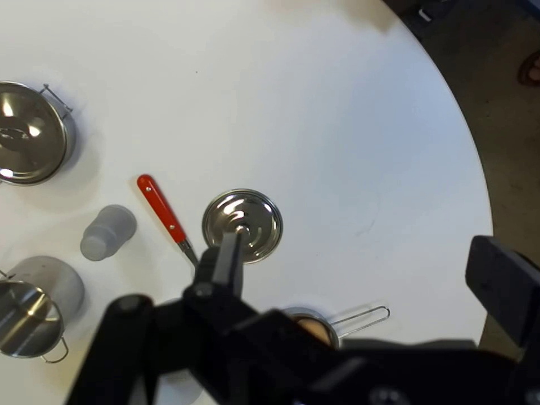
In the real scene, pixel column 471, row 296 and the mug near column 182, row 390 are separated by 39 centimeters, point to point.
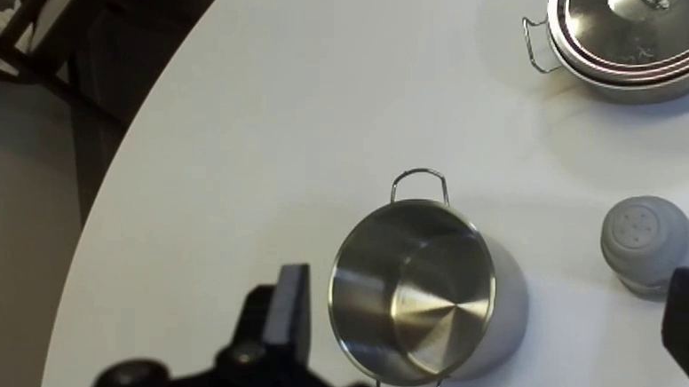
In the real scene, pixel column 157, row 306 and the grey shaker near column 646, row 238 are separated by 41 centimeters, point to point.
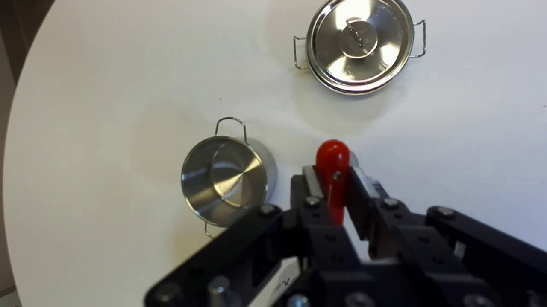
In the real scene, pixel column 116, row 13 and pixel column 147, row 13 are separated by 5 centimeters, point to point.
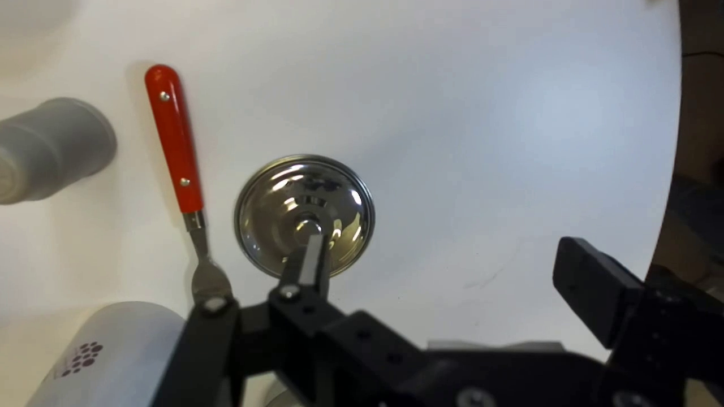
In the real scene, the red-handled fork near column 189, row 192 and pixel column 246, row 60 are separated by 9 centimeters, point to point.
